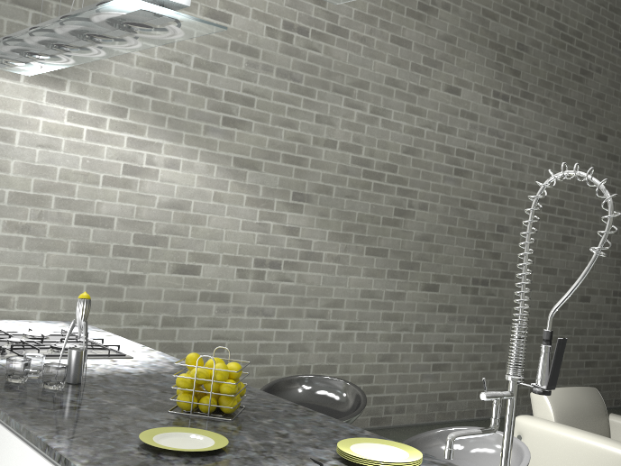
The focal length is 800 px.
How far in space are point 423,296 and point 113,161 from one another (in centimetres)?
306

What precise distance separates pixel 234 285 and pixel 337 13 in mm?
2234

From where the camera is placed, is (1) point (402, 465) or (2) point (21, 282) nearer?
(1) point (402, 465)

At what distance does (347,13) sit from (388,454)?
4.73 m

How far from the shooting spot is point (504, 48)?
738 cm

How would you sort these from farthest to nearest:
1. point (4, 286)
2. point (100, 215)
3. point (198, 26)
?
point (100, 215) → point (4, 286) → point (198, 26)

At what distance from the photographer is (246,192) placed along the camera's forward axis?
572 cm

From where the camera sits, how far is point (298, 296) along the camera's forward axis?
608cm

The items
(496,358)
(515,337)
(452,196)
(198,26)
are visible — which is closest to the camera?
(515,337)

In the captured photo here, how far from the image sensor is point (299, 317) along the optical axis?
6.10m

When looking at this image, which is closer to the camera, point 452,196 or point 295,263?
point 295,263

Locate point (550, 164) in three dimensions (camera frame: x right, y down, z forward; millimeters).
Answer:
(2411, -689, 7942)

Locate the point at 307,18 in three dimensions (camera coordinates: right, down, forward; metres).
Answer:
(-0.02, -1.60, 5.95)

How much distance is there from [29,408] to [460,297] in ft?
18.0

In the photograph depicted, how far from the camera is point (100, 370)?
2810 millimetres

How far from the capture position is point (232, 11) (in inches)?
218

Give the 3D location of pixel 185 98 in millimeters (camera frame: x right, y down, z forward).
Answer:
(-837, -900, 5365)

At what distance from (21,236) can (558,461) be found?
349 cm

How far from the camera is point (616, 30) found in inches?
336

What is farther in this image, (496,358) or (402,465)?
(496,358)

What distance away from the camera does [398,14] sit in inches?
257

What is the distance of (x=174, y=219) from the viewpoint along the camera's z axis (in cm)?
538

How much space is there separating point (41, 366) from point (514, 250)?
19.2 ft
